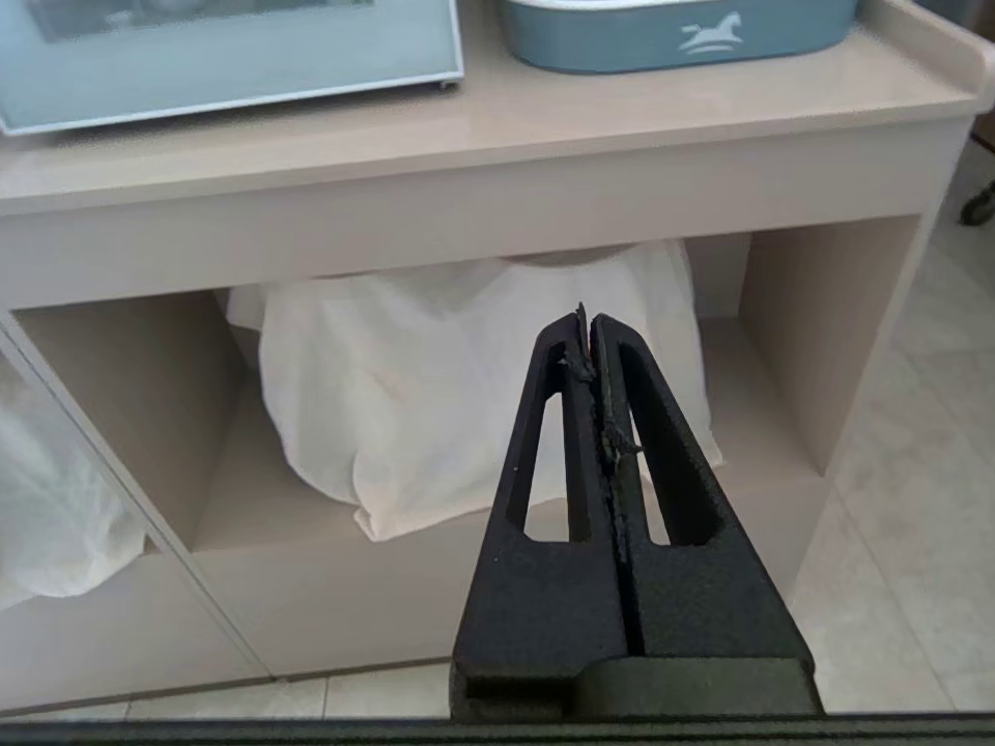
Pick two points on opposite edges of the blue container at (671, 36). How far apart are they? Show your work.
Actual size ≈ 30.6 cm
Endpoints: (507, 36), (844, 36)
Apparent size = 844 − 507 = 337 px
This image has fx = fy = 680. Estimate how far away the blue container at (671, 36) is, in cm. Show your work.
Distance = focal length × actual size ÷ apparent size = 680 × 30.6 ÷ 337 = 61.7 cm
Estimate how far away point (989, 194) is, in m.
1.872
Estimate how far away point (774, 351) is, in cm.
96.3
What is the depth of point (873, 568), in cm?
118.2
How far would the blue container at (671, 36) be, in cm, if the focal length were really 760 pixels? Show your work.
Distance = focal length × actual size ÷ apparent size = 760 × 30.6 ÷ 337 = 69.0 cm
